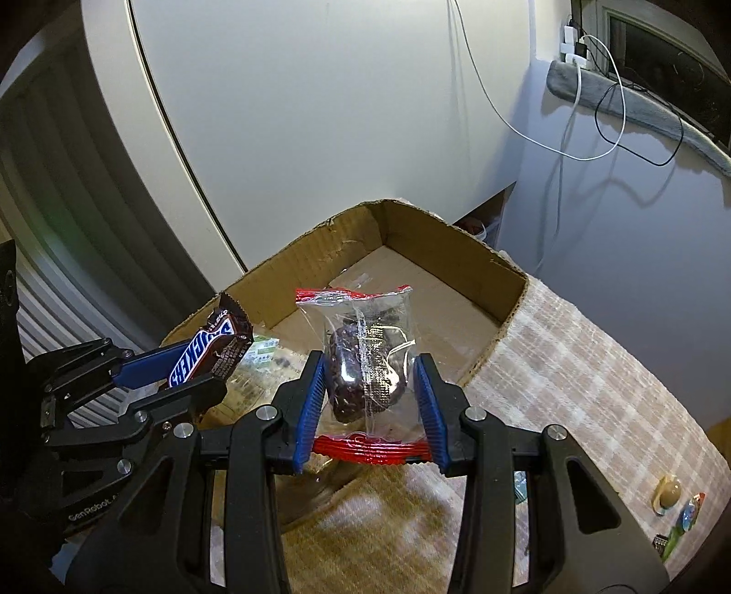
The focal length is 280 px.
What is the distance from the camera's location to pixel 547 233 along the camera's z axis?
0.60 m

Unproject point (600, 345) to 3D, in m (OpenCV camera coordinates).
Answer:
(0.216, 0.053, 0.191)

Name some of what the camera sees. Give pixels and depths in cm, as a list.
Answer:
- checked cloth [570,365]: 18.7 cm

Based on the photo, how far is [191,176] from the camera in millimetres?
196

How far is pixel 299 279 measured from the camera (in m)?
0.25

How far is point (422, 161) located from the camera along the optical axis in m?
0.37

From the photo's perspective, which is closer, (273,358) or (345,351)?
(345,351)

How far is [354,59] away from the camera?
21.5cm

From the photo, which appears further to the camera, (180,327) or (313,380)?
(180,327)

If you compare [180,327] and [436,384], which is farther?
[180,327]

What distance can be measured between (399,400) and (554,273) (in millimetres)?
738

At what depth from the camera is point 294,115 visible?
22.4cm

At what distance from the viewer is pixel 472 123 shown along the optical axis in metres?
0.38

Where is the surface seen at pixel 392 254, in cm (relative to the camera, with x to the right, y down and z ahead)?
(2.7, -3.5, 28.9)

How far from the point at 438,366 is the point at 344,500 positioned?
12.3cm

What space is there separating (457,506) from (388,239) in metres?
0.25

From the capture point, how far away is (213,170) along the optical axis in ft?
0.68

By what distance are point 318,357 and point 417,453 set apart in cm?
5.5
